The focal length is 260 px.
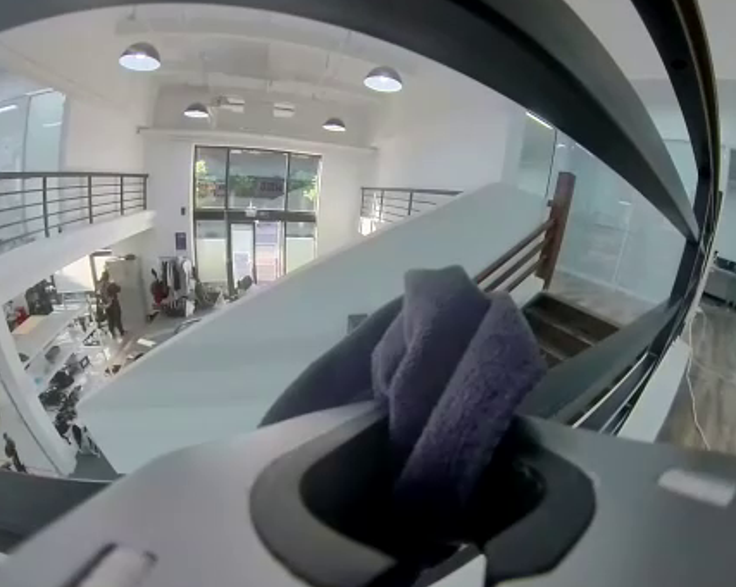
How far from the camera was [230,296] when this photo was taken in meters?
6.64

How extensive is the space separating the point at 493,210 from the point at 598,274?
2755 millimetres

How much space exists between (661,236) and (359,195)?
635.2cm

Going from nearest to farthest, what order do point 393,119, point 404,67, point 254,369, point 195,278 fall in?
point 254,369, point 404,67, point 393,119, point 195,278

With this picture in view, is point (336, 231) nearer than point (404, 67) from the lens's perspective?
No

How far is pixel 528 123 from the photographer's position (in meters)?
2.64

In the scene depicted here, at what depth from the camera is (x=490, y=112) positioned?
2496 millimetres

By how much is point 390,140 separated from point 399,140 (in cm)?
45.3

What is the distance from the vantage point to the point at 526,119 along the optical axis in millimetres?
2394

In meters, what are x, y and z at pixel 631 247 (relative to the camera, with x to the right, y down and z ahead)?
(3.511, -0.618, 2.407)

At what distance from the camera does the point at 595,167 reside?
2.76 m

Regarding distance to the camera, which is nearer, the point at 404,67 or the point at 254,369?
the point at 254,369

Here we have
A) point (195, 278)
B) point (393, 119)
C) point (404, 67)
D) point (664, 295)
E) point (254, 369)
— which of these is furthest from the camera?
point (195, 278)

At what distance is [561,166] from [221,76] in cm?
635.6

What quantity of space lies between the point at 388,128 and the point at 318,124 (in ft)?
5.39

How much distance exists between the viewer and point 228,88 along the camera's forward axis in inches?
176.25

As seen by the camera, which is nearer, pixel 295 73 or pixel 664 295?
pixel 664 295

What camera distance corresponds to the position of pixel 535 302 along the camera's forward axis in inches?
78.01

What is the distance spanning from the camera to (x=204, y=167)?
535.2 centimetres

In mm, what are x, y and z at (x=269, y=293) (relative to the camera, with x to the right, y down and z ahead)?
(-490, 2, 1307)

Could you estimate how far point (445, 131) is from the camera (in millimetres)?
3335

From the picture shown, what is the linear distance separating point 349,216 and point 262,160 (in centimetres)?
251.2

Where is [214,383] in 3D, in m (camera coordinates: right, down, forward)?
(-0.845, 0.483, 1.347)
